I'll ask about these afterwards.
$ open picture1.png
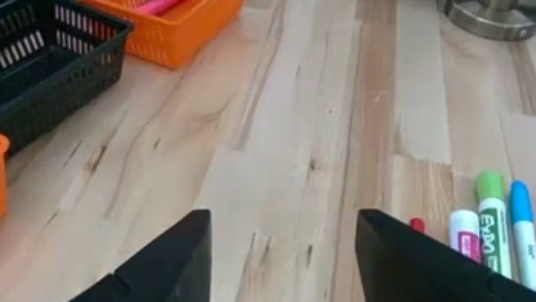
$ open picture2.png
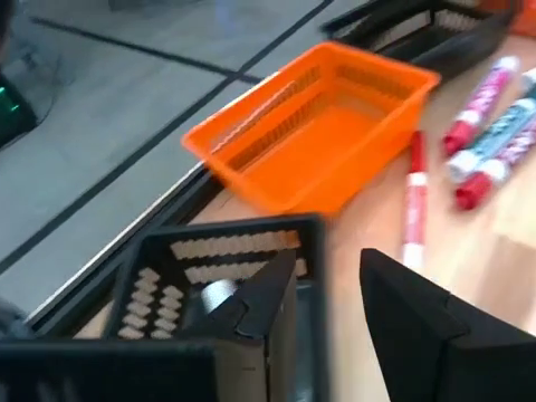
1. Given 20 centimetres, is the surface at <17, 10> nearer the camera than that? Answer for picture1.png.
no
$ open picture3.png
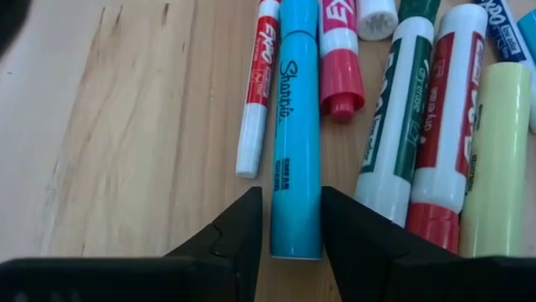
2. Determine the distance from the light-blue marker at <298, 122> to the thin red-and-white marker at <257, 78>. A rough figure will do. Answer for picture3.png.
about 3 centimetres
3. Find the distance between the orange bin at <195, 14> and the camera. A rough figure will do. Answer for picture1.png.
about 43 centimetres
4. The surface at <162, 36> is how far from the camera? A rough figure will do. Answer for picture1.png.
about 42 centimetres
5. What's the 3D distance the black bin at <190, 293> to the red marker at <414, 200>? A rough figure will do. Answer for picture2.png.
about 16 centimetres
